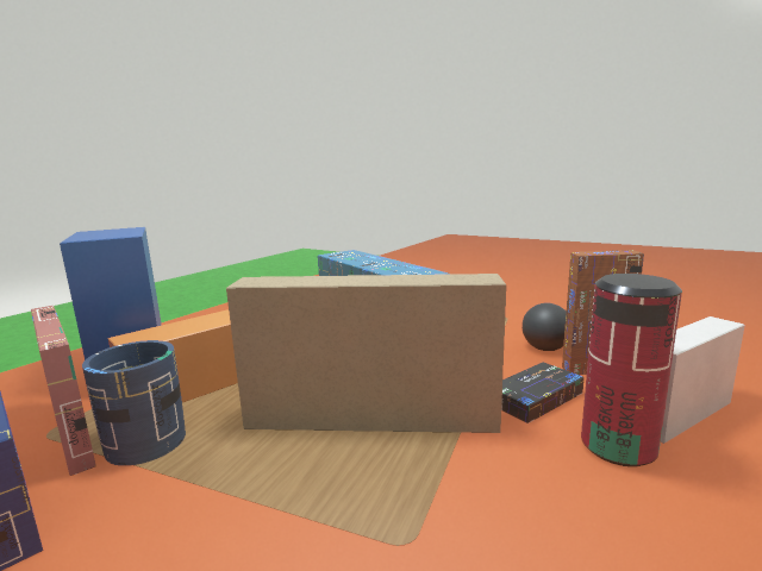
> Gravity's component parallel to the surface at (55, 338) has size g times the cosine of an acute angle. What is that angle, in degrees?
~90°
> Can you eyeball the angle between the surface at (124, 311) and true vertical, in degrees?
~0°
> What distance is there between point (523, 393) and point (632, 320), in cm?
~13.1 cm
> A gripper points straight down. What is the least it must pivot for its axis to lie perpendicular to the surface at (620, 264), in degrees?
~90°
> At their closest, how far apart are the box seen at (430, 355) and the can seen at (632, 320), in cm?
~6.1 cm
